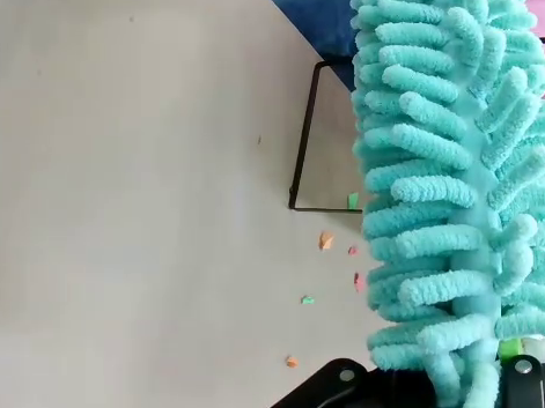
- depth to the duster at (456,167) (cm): 10.4
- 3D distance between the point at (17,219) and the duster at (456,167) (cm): 30.3
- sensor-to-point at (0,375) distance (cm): 24.9
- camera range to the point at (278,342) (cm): 59.0
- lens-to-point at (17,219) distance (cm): 28.1
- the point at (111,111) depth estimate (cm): 38.1
